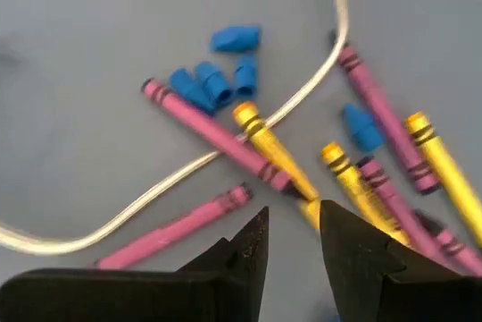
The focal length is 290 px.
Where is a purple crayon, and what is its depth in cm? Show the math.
Pixel: (155, 90)
Edge pixels: (144, 83), (305, 199)
Apparent size = sqrt((305 - 144)**2 + (199 - 83)**2) = 198 px
Real size ~ 8.7 cm
Distance = focal length * real size / apparent size = 290 * 8.7 / 198 = 12.7 cm
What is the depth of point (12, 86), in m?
0.13
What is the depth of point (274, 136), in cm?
13.6
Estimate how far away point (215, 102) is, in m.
0.13
